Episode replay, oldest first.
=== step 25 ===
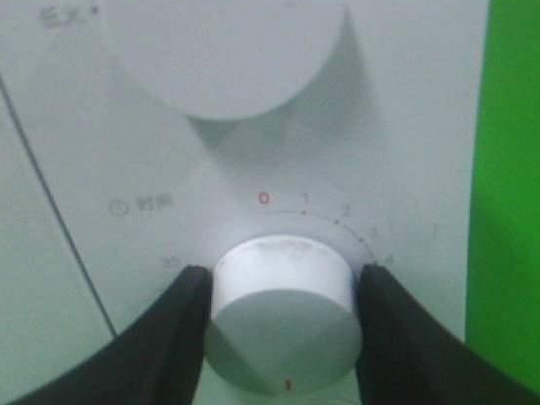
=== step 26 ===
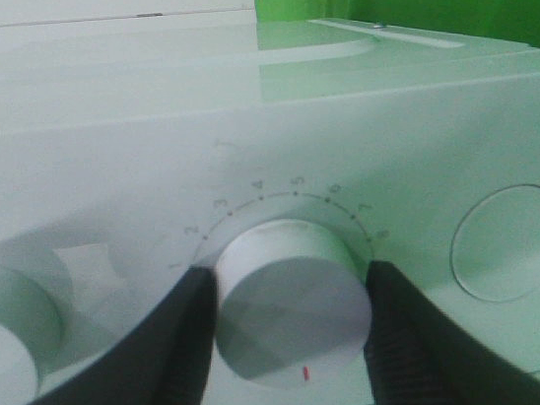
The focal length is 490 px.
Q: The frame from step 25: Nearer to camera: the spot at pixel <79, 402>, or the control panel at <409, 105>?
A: The spot at pixel <79, 402>, I think.
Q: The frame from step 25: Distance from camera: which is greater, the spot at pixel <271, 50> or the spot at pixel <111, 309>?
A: Farther: the spot at pixel <111, 309>
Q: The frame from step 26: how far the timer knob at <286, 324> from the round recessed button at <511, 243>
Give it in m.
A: approx 0.07 m
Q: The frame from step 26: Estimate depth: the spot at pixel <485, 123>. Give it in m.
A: The depth is 0.12 m.
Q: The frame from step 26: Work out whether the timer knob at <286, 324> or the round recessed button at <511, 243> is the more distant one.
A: The round recessed button, I'd say.
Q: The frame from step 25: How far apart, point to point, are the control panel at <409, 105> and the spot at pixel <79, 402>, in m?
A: Just about 0.08 m.
